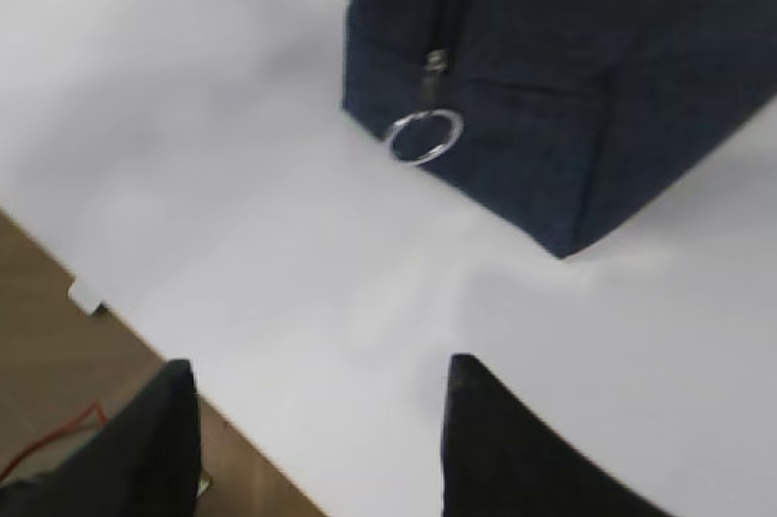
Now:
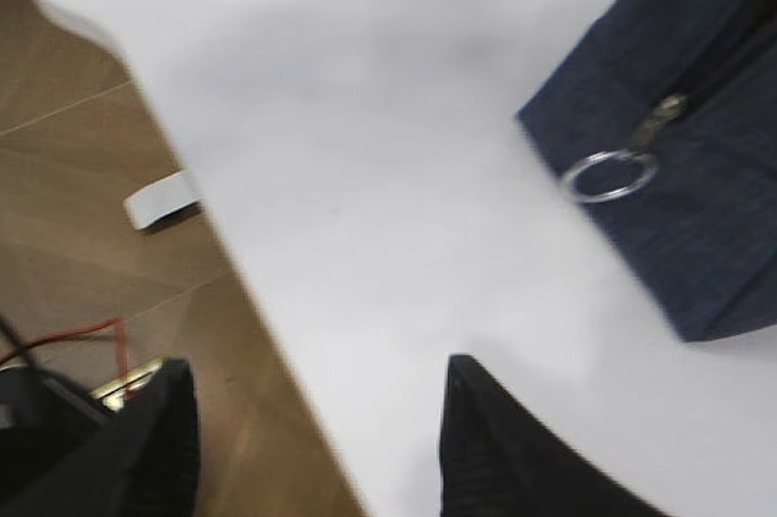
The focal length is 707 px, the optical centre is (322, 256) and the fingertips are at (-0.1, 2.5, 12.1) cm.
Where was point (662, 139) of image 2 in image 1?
[444, 91]
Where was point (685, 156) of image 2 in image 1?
[472, 99]
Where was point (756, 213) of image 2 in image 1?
[554, 128]
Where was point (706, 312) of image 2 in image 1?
[564, 226]
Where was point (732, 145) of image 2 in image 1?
[499, 79]
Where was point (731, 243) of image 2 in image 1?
[550, 160]
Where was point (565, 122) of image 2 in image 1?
[370, 99]
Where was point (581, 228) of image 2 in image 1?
[434, 189]
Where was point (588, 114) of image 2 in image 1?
[383, 88]
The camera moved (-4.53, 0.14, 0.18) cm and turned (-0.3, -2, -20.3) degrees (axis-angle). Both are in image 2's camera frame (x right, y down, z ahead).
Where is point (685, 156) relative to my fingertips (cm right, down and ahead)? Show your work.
Same point in image 1: (472, 99)
Lens distortion: small
With the camera's turn undone = (472, 99) rotated by (0.3, 2, 20.3) degrees = (544, 161)
Shift in x = 544 − 685 = -141 px
Pixels from centre = 544 − 322 = 222 px
Depth = (focal length × move right − pixels from centre × move ahead) ÷ shift = (707 × (-4.53) − 222 × 0.18) ÷ (-141) = (-3202.71 − 39.96) ÷ (-141) = -3242.67 ÷ (-141) = 23.0 cm
Right of the camera = (x − centre x) × depth ÷ focal length = (685 − 322) × 23.0 ÷ 707 = 11.8 cm
Down from the camera = (y − centre y) × depth ÷ focal length = (156 − 256) × 23.0 ÷ 707 = -3.3 cm
Offset = (right, down, depth) − fingertips = (11.8, -3.3, 23.0) − (-0.1, 2.5, 12.1) = (11.9, -5.8, 10.9) cm
If I closed now, would that point be between the fingertips? no
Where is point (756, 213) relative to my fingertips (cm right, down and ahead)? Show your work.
Same point in image 1: (554, 128)
Lens distortion: small
With the camera's turn undone = (554, 128) rotated by (0.3, 2, 20.3) degrees = (613, 217)
Shift in x = 613 − 756 = -143 px
Pixels from centre = 613 − 322 = 291 px
Depth = (focal length × move right − pixels from centre × move ahead) ÷ shift = (707 × (-4.53) − 291 × 0.18) ÷ (-143) = (-3202.71 − 52.38) ÷ (-143) = -3255.09 ÷ (-143) = 22.8 cm
Right of the camera = (x − centre x) × depth ÷ focal length = (756 − 322) × 22.8 ÷ 707 = 14.0 cm
Down from the camera = (y − centre y) × depth ÷ focal length = (213 − 256) × 22.8 ÷ 707 = -1.4 cm
Offset = (right, down, depth) − fingertips = (14.0, -1.4, 22.8) − (-0.1, 2.5, 12.1) = (14.1, -3.9, 10.7) cm
If I closed now, would that point be between the fingertips? no
